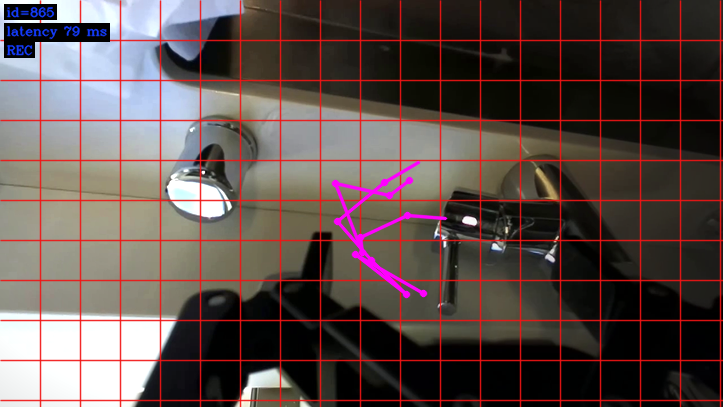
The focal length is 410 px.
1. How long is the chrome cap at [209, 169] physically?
about 0.071 meters
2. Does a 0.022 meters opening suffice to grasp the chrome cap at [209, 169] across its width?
no
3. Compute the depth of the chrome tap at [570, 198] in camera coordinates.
about 0.295 meters
